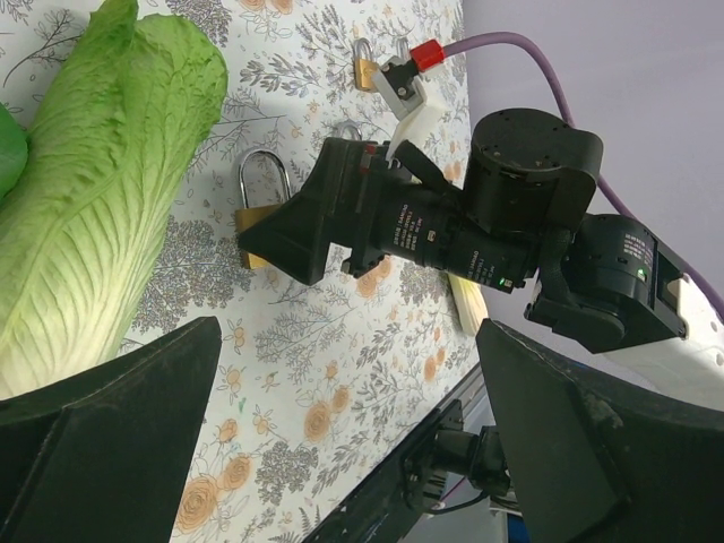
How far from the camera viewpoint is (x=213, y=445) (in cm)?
35.4

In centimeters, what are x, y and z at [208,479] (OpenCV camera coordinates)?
(-11.5, 16.2, 35.1)

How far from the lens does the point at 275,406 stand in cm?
40.9

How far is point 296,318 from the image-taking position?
0.432 metres

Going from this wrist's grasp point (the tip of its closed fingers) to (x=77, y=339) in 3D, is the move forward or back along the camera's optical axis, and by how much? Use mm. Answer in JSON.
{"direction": "forward", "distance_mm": 51}

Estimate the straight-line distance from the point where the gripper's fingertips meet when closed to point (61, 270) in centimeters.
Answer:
14.0

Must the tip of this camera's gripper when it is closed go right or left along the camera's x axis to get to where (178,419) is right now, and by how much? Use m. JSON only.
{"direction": "left", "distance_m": 0.044}

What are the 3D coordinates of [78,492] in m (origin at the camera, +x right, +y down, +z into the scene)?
(-0.046, 0.036, 0.074)

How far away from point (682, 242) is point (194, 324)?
2.593ft

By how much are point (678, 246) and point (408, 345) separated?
1.519ft

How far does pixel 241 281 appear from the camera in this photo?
375 millimetres

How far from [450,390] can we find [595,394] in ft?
2.234

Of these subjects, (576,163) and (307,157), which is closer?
(576,163)

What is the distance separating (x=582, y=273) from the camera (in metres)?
0.267

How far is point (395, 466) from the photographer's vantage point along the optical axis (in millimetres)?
591

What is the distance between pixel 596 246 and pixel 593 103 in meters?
0.563

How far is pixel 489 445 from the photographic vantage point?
0.612 m

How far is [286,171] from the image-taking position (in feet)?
1.363

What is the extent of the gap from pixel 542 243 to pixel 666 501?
22.6cm

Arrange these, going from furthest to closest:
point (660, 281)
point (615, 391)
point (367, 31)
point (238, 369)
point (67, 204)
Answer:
point (367, 31) > point (238, 369) > point (660, 281) > point (67, 204) > point (615, 391)

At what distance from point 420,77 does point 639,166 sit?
1.879 ft

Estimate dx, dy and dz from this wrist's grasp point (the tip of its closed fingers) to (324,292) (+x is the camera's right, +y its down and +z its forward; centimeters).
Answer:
(-2.9, 0.0, 31.5)

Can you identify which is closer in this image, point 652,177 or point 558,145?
point 558,145

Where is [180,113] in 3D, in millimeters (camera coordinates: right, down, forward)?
(-95, -89, 243)

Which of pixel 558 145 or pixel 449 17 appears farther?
pixel 449 17

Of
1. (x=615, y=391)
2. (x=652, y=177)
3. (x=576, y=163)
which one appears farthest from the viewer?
(x=652, y=177)

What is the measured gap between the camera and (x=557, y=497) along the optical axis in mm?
94
